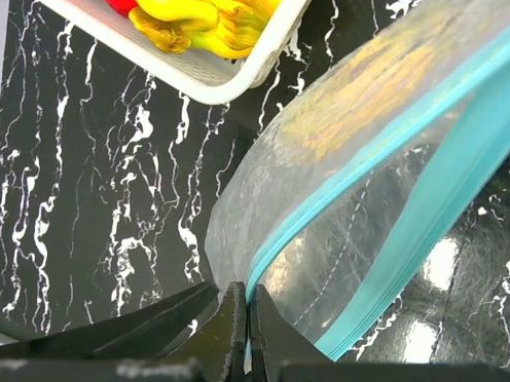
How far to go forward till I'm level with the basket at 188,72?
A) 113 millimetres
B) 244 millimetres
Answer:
B
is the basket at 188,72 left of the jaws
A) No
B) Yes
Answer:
B
